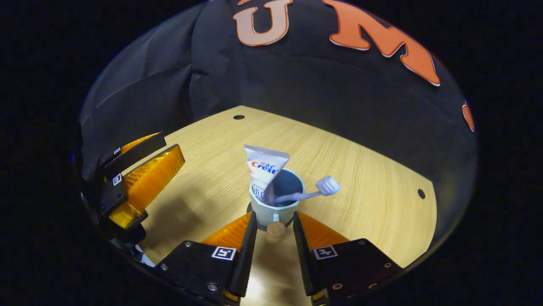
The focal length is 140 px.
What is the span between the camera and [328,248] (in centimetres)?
6.2

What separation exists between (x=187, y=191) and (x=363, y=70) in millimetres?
623

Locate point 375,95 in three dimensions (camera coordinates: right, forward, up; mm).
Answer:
(333, 302, 223)

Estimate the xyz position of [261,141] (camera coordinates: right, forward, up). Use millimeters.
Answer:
(-37, 433, 55)

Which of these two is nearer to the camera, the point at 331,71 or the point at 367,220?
the point at 367,220

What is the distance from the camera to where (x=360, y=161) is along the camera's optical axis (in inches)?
14.31

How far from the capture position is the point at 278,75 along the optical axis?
19.50 inches

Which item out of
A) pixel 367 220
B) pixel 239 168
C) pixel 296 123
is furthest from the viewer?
pixel 296 123

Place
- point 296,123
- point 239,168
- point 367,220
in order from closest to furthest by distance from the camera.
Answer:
point 367,220 < point 239,168 < point 296,123

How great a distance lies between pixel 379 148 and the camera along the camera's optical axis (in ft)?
1.301

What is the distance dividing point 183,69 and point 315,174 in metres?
0.976

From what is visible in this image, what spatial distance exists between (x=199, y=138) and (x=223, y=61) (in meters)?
0.548

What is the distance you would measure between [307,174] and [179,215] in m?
0.316

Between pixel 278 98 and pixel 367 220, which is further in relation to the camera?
pixel 278 98

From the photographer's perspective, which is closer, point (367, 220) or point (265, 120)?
point (367, 220)

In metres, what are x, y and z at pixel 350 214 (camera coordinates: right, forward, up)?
(0.161, 0.225, -0.135)

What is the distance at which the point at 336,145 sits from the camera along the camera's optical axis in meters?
0.433

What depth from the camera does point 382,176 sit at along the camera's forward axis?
307 mm

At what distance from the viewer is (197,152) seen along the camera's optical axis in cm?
37.6

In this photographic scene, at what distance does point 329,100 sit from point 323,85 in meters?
0.070

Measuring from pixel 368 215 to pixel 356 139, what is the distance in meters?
0.340

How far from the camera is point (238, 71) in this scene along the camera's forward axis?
0.612 meters

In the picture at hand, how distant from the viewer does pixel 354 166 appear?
1.138 ft
